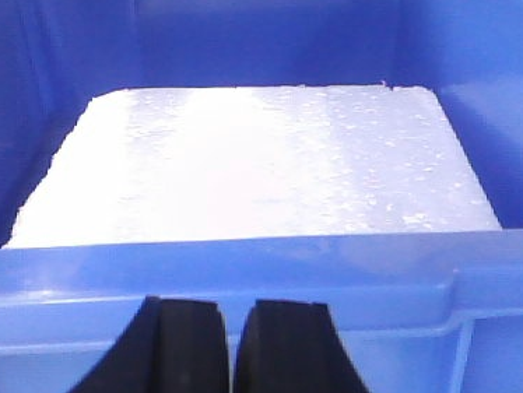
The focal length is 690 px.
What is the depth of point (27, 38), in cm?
58.4
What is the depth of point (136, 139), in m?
0.439
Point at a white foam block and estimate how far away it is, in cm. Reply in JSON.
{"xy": [251, 164], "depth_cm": 40.0}
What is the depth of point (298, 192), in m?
0.370
